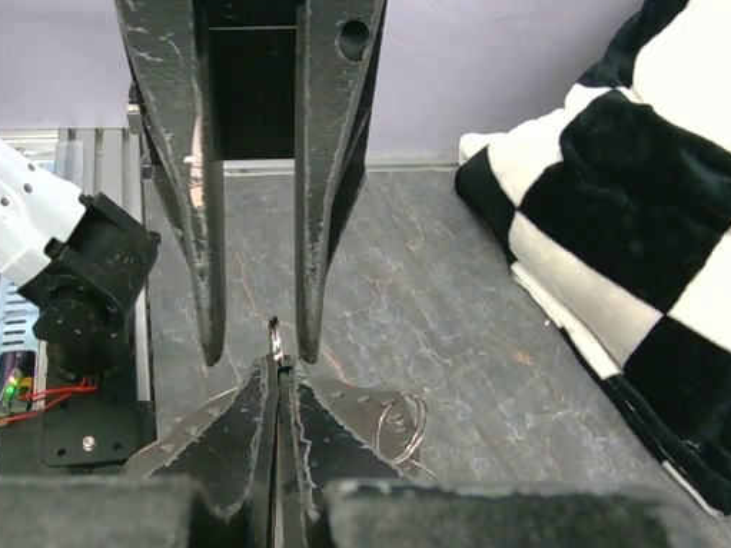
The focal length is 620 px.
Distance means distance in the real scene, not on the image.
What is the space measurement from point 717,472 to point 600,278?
0.18 metres

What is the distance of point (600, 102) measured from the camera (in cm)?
57.2

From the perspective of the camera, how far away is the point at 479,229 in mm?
699

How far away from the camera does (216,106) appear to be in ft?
0.61

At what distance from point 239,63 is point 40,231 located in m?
0.25

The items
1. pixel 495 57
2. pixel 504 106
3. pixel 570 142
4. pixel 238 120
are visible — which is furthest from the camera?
pixel 504 106

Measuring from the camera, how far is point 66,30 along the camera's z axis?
0.59 m

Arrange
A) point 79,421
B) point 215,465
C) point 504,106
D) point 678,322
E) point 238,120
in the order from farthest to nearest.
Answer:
1. point 504,106
2. point 678,322
3. point 79,421
4. point 238,120
5. point 215,465

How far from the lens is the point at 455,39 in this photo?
2.375 ft

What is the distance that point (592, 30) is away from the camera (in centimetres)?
76.6

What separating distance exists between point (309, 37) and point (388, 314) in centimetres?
45.3

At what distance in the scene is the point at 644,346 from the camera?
55.0cm

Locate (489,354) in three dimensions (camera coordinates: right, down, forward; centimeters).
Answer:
(11.2, 7.4, 58.5)

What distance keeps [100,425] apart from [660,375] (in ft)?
1.50

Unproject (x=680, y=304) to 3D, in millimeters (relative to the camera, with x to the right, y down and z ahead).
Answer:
(248, 25, 527)

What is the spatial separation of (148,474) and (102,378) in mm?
88

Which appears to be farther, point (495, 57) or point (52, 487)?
point (495, 57)

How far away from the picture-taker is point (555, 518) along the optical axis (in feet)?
0.11

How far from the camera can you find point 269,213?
2.132ft

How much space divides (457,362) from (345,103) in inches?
17.46

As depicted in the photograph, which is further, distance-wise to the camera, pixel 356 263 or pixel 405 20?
pixel 405 20

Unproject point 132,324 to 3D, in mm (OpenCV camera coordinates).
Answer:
(-197, 42, 499)

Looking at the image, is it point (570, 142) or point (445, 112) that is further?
point (445, 112)
